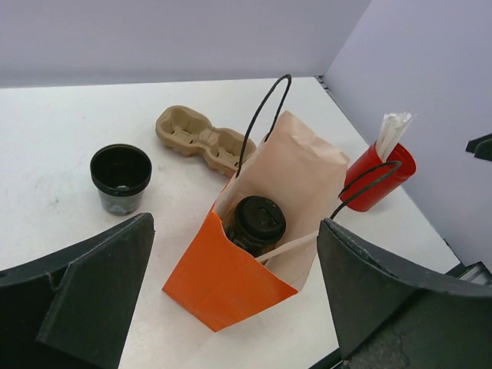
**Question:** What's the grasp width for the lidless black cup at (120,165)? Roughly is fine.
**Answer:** About 9 cm, judging by the image.

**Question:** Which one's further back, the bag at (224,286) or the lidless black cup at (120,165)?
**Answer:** The lidless black cup is farther.

